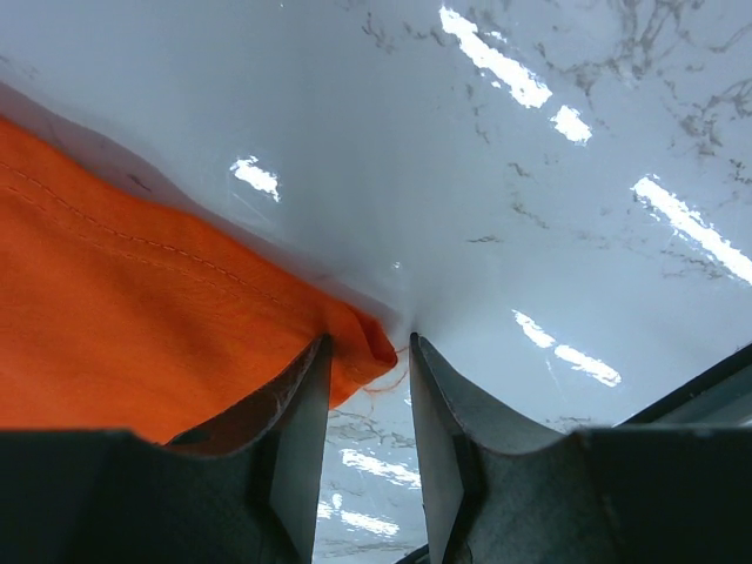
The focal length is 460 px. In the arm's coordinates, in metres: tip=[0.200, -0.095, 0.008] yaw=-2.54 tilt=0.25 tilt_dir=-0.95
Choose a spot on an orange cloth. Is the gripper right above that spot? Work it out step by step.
Orange cloth: pixel (145, 322)
Going straight down, the gripper lands at: (367, 347)
Gap right in the image: about -0.067 m
Gap up in the image: about 0.014 m
Image right, in the arm's axes = (cos(yaw), sin(yaw)) = (cos(-2.54), sin(-2.54)) = (-0.824, -0.566)
Image up, in the arm's axes = (-sin(yaw), cos(yaw)) = (0.566, -0.824)
Move = gap right * image right + gap up * image up = -0.067 * (-0.824, -0.566) + 0.014 * (0.566, -0.824) = (0.063, 0.026) m
Target = tip + move = (0.200, -0.095) + (0.063, 0.026) = (0.263, -0.069) m
Length of the move = sqrt(0.063^2 + 0.026^2) = 0.068 m
Lined up (within 0.02 m)? 0.068 >= 0.02, so no
